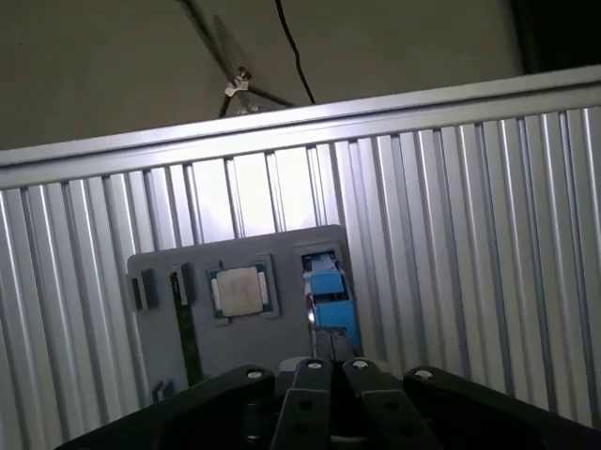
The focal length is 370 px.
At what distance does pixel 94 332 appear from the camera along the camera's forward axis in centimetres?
35.7

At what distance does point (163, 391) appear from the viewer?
1.108 feet

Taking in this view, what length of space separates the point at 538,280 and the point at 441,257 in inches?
3.91

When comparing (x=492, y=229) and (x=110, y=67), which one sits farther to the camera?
(x=110, y=67)

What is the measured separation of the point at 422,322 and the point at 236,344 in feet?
0.586

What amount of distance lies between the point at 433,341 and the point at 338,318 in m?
0.201

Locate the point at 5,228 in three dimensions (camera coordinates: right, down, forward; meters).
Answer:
(-0.284, -0.001, 0.353)

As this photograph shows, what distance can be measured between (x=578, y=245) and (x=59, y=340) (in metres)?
0.512

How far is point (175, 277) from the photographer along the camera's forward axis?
326mm

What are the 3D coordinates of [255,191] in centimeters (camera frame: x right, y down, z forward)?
(-4.2, -3.6, 35.0)

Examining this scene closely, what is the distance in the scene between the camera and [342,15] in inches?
43.85

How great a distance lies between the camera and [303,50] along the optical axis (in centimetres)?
111.0

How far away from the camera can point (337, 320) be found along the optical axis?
198mm

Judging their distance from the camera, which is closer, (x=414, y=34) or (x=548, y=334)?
(x=548, y=334)

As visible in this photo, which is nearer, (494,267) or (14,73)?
(494,267)

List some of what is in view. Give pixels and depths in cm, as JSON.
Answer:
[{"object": "small square silver chip", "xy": [239, 292], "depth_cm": 33.3}, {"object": "green memory stick", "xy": [185, 328], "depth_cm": 33.4}, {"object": "blue-ended strip", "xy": [329, 298], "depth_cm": 20.6}]

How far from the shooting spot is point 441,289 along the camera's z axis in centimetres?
35.4

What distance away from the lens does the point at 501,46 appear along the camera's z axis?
1.124 m
